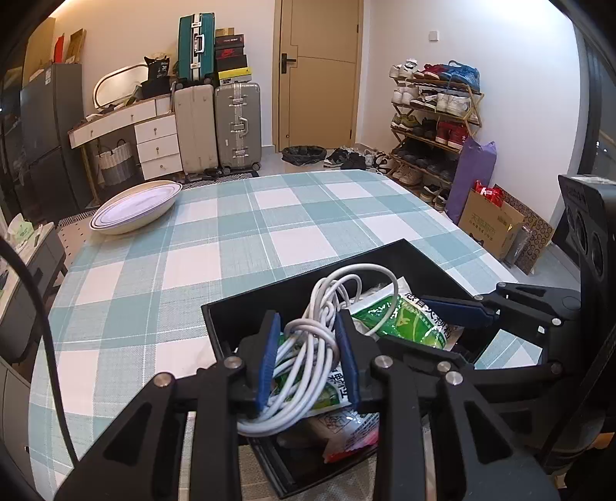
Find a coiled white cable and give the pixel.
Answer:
[320,332]

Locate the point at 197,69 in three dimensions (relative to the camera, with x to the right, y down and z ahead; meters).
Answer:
(-0.797, -1.362, 1.187)

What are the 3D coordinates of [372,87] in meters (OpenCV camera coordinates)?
(0.685, -1.746, 1.926)

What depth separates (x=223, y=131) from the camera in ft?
5.072

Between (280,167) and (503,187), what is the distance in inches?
67.23

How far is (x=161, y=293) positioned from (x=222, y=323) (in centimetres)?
14.0

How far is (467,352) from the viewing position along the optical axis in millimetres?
134

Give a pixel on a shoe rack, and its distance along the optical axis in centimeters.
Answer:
[435, 127], 124.6 centimeters

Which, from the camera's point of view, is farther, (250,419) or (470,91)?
(470,91)

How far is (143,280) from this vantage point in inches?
9.68

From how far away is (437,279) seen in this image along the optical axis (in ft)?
0.556

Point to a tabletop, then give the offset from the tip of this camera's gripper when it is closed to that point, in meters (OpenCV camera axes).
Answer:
(231, 239), offset (-0.105, -0.058, 0.190)

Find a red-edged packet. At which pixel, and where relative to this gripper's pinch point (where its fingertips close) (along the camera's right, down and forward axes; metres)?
(347,443), offset (0.021, 0.063, -0.037)

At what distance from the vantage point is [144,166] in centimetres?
145.0

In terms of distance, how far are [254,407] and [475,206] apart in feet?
4.448

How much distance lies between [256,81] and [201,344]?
233.6cm

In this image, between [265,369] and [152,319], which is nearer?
[265,369]

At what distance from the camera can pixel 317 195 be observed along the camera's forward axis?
441 mm

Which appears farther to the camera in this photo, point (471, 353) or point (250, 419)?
point (471, 353)

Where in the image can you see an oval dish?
(135,208)

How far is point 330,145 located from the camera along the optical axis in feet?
7.972

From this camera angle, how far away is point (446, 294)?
16.2cm
